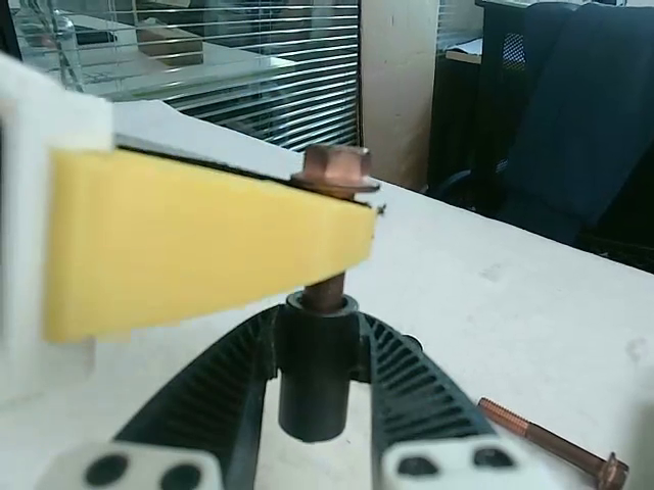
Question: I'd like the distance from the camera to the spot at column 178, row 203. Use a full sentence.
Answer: Seen from the camera, the spot at column 178, row 203 lies at a depth of 6.9 cm.

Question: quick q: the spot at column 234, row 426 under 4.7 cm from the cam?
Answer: No

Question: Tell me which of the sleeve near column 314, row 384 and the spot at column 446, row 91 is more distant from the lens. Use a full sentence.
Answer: From the camera's viewpoint, the farther of the sleeve near column 314, row 384 and the spot at column 446, row 91 is the spot at column 446, row 91.

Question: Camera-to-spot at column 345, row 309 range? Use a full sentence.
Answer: The spot at column 345, row 309 appears at a camera distance of 12.4 cm.

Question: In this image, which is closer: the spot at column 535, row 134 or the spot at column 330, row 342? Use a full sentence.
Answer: Weighing the spot at column 535, row 134 against the spot at column 330, row 342 for camera distance, the nearer is the spot at column 330, row 342.

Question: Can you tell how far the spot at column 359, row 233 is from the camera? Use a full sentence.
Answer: As far as I can tell, the spot at column 359, row 233 is 10.7 cm from the camera.

